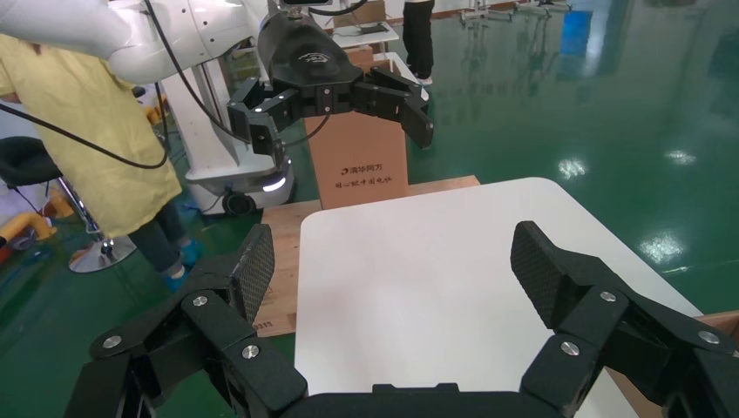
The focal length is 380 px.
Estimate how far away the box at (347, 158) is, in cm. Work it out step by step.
Real size ≈ 37.4 cm
Opposite edges: (314, 164), (405, 149)
Size in the image = √((405 - 314)² + (164 - 149)²) = 92 px
Depth = focal length × real size / size in the image = 380 × 37.4 / 92 = 154.5 cm
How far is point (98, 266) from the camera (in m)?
2.117
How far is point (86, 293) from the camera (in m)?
1.970
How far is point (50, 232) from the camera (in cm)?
248.1
